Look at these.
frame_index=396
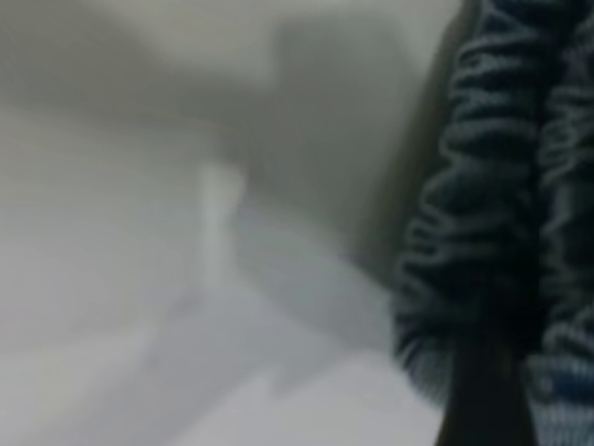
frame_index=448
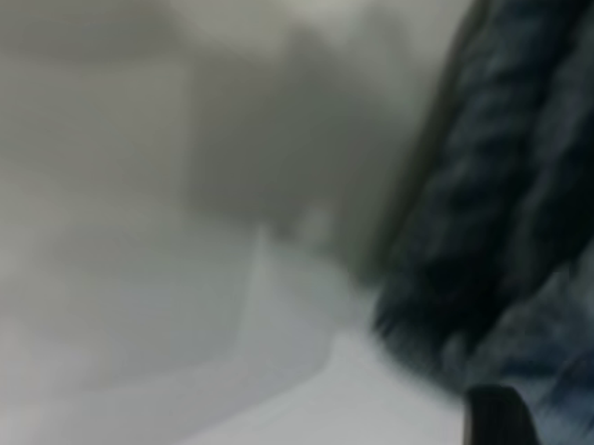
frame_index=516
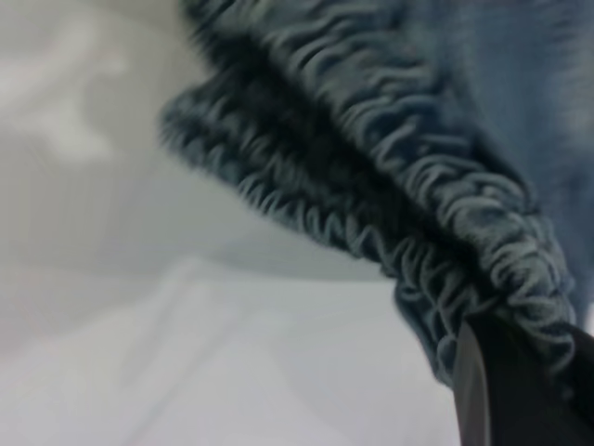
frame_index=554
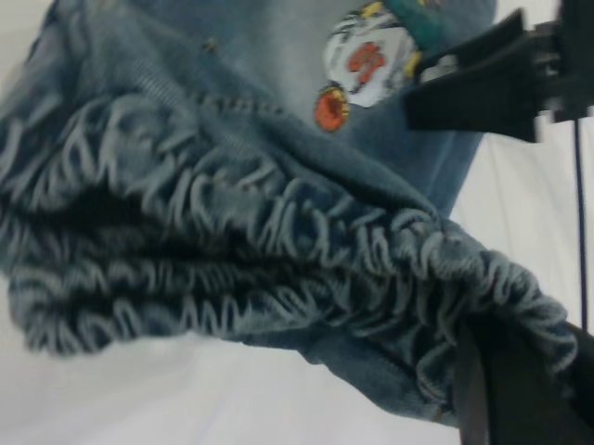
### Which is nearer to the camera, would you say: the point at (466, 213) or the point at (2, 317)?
The point at (2, 317)

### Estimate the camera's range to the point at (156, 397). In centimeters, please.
33.6 centimeters

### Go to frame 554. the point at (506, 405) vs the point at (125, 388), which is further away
The point at (125, 388)

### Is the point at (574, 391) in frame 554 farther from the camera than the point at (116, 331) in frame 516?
No

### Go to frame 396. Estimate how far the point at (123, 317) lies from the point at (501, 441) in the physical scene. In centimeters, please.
6.0 centimeters

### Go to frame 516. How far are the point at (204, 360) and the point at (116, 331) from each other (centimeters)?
4.7 centimeters

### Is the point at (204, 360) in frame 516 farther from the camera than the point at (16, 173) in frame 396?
Yes

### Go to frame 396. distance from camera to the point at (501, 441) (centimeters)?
9.8 centimeters

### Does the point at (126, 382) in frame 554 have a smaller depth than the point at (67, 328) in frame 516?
No

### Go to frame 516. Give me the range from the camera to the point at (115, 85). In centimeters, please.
22.1 centimeters

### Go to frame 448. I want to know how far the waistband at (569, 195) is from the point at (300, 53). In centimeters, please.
5.4 centimeters

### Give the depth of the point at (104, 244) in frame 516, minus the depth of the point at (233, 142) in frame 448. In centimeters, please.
11.0 centimeters

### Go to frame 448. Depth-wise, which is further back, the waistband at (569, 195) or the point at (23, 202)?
The waistband at (569, 195)

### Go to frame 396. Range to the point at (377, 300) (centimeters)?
16.7 centimeters

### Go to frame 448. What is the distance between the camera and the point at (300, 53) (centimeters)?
12.3 centimeters

